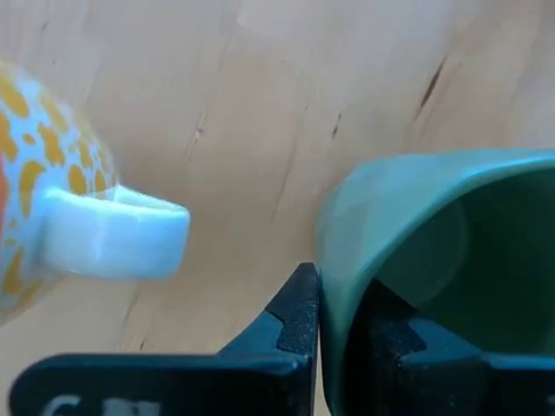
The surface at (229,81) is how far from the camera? Approximately 6.7 in
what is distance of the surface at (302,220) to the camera Approximately 6.9 in
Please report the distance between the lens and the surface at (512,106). Approximately 7.3 in
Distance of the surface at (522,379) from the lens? Approximately 1.3 in
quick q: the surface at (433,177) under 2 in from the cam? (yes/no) No
